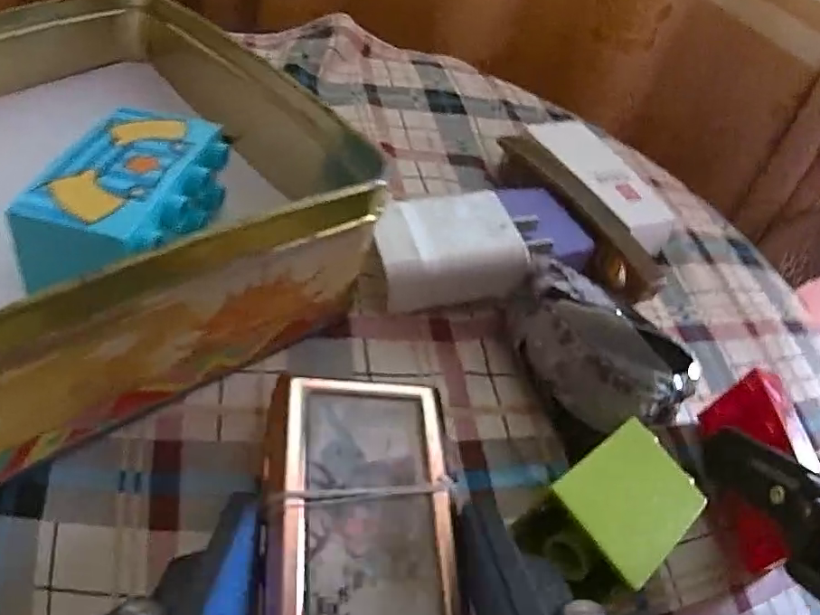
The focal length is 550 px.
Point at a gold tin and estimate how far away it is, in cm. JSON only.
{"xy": [364, 606], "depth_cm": 9.7}
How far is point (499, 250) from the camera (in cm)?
16.7
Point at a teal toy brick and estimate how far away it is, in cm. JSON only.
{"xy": [138, 185], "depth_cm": 13.0}
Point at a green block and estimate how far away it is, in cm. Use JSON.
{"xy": [630, 496], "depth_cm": 11.6}
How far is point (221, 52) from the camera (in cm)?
18.4
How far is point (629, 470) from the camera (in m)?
0.120
